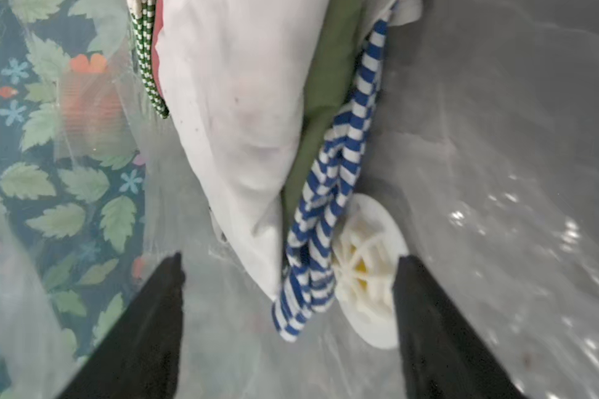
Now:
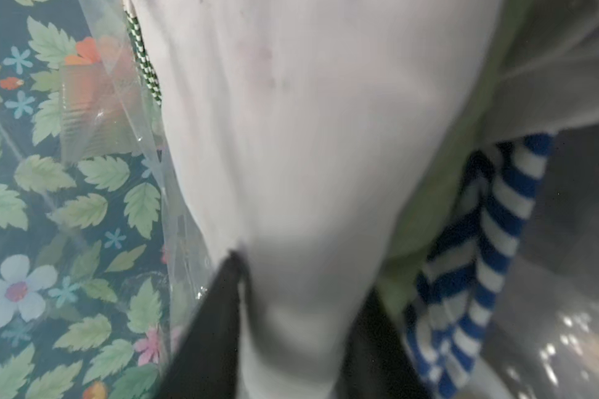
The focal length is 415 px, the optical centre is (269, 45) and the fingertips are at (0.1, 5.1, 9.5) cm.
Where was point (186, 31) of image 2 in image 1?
out of view
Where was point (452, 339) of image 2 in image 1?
[339, 150]
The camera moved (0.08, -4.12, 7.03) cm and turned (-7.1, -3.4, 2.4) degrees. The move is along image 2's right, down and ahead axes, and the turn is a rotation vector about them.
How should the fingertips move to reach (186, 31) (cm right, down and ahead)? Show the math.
Same point in image 1: out of view, so can't triangulate
Depth by eye ≈ 14.0 cm
Right of the camera = (x - centre x) * depth / focal length = (186 - 269) * 14.0 / 415 = -2.8 cm
Down from the camera = (y - centre y) * depth / focal length = (31 - 45) * 14.0 / 415 = -0.5 cm
From the fingertips = (right, down, depth) - fingertips = (-2.8, -0.5, 14.0) - (0.1, 5.1, 9.5) = (-2.9, -5.6, 4.5) cm
Between the fingers? no
